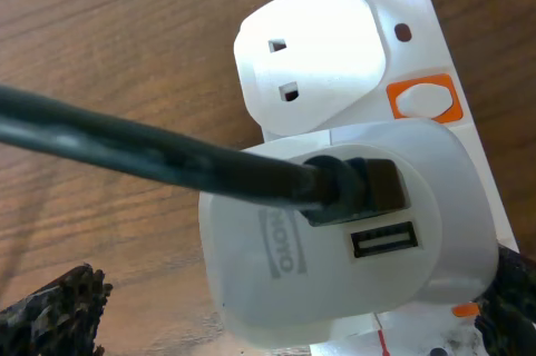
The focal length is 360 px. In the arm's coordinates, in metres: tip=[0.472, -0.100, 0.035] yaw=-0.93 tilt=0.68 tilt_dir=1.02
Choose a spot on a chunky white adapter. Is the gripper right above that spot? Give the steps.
Chunky white adapter: pixel (339, 234)
Spot straight below the gripper: (266, 286)
Gap right in the picture ≈ 0.020 m
Gap up in the picture ≈ 0.014 m
Picture right, in the arm's axes = (cos(yaw), sin(yaw)) = (cos(-0.93), sin(-0.93)) = (0.598, -0.802)
Picture up, in the arm's axes = (-sin(yaw), cos(yaw)) = (0.802, 0.598)
Move = gap right × picture right + gap up × picture up = 0.020 × (0.598, -0.802) + 0.014 × (0.802, 0.598) = (0.023, -0.008) m
Target = tip + move = (0.472, -0.100) + (0.023, -0.008) = (0.495, -0.108) m
Length of the move = √(0.023² + (-0.008)²) = 0.024 m
Lined up (within 0.02 m)? 0.024 ≥ 0.02, so no
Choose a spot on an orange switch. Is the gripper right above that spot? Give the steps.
Orange switch: pixel (425, 101)
Spot straight below the gripper: (266, 286)
Gap right in the picture ≈ 0.044 m
Gap up in the picture ≈ 0.053 m
Picture right, in the arm's axes = (cos(yaw), sin(yaw)) = (cos(-0.93), sin(-0.93)) = (0.598, -0.802)
Picture up, in the arm's axes = (-sin(yaw), cos(yaw)) = (0.802, 0.598)
Move = gap right × picture right + gap up × picture up = 0.044 × (0.598, -0.802) + 0.053 × (0.802, 0.598) = (0.069, -0.004) m
Target = tip + move = (0.472, -0.100) + (0.069, -0.004) = (0.541, -0.104) m
Length of the move = √(0.069² + (-0.004)²) = 0.069 m
Lined up (within 0.02 m)? 0.069 ≥ 0.02, so no
